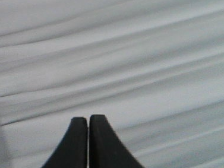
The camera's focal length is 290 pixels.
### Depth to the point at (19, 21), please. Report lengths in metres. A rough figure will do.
0.71 metres

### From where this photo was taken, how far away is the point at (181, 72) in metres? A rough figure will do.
0.91 metres

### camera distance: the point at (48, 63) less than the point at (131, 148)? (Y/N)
Y

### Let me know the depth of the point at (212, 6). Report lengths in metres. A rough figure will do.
0.87 metres

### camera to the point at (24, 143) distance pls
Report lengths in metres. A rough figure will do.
0.83 metres

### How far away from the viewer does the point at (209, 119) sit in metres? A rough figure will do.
0.98 metres

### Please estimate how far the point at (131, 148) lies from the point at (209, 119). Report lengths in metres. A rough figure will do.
0.27 metres

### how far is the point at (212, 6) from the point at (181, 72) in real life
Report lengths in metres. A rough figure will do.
0.21 metres

